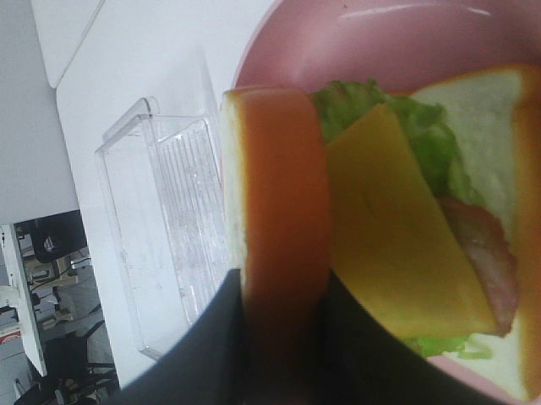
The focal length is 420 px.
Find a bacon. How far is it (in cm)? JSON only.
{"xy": [478, 229], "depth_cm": 13.3}
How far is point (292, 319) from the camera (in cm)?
9.3
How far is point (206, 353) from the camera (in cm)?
7.6
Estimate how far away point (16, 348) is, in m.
2.426
